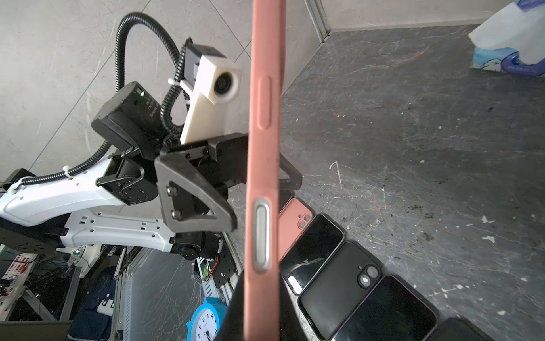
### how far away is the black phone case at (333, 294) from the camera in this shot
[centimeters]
33.0 cm from the camera.

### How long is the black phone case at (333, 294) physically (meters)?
Roughly 0.150 m.

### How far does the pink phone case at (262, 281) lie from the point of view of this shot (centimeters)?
Approximately 5.8 cm.

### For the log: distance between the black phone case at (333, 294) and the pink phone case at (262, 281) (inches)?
About 13.5 in, straight-line.

